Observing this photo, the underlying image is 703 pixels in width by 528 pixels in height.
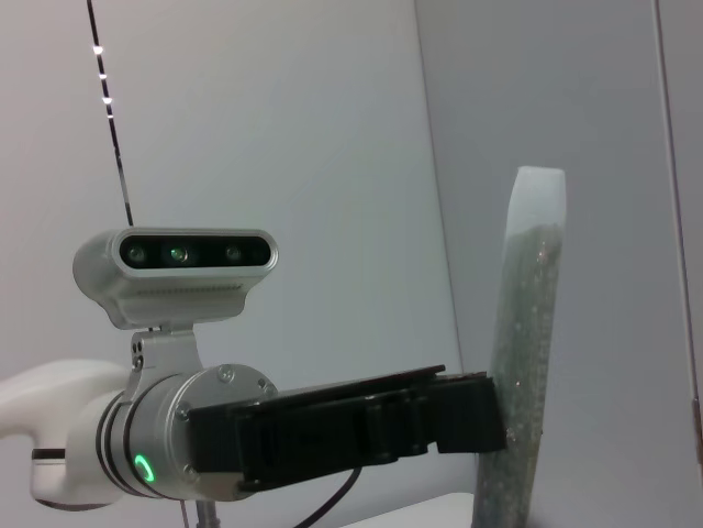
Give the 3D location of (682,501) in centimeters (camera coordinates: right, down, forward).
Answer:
(23.8, 17.3, 49.4)

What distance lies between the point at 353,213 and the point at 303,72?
6.77 inches

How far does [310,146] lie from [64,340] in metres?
0.341

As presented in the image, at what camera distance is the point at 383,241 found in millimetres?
807

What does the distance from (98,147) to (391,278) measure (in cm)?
36.0

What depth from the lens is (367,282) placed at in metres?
0.804

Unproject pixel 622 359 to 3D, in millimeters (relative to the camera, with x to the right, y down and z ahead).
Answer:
(209, 74, 533)

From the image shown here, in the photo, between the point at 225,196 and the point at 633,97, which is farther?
the point at 225,196

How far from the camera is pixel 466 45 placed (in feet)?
2.286

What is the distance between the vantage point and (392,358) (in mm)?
821

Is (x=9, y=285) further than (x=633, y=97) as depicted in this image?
Yes

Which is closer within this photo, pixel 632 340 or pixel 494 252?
pixel 632 340

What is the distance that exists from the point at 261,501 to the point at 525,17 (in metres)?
0.591

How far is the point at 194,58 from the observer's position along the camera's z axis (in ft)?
2.394

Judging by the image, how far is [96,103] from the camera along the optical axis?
70.3 centimetres

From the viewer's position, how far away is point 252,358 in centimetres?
77.0

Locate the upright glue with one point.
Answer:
[525,331]

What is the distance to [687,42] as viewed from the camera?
0.423m
